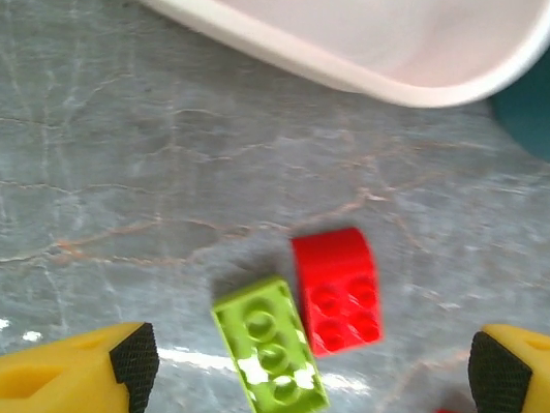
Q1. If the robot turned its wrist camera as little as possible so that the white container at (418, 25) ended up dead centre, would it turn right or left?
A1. right

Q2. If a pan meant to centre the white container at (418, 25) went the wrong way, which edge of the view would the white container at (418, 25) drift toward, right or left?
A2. right

